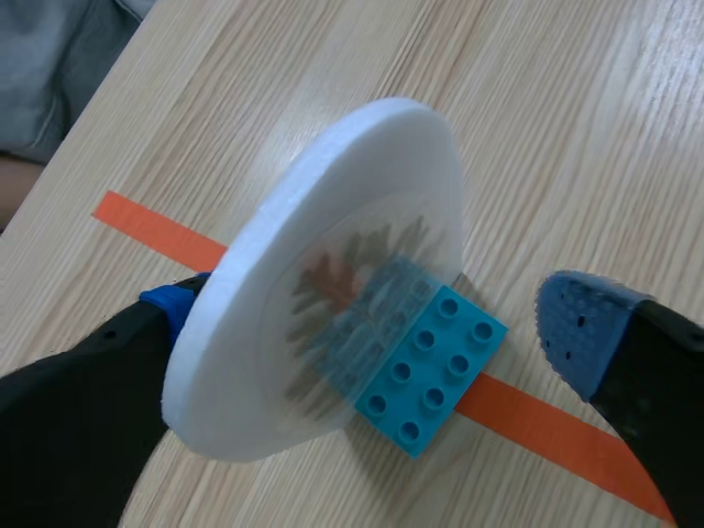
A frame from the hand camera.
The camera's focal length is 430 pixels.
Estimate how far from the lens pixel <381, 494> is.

18.8 cm, roughly.

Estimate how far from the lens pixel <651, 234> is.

18.7 cm, roughly.

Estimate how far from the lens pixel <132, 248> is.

26.3 cm, roughly.

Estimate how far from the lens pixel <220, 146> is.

26.5 cm, roughly.

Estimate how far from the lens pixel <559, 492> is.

17.1 cm, roughly.

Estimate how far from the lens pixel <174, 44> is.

30.1 cm, roughly.

